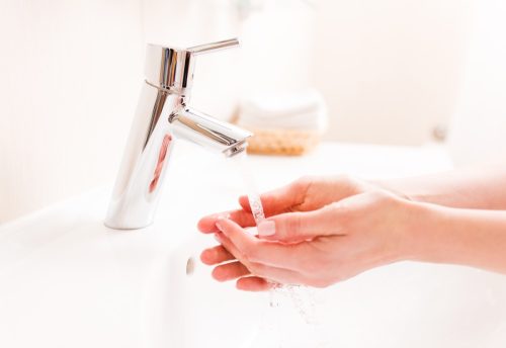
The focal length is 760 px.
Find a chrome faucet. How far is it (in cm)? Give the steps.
Pixel: (162, 134)
Edges: (125, 229), (202, 45)
Apparent size = √((202 - 125)² + (229 - 45)²) = 199 px
Physical size ≈ 16.0 cm
Depth = focal length · physical size / apparent size = 760 · 16.0 / 199 = 61.1 cm
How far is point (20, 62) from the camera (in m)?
0.60
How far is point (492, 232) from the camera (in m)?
0.59
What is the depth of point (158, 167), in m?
0.63
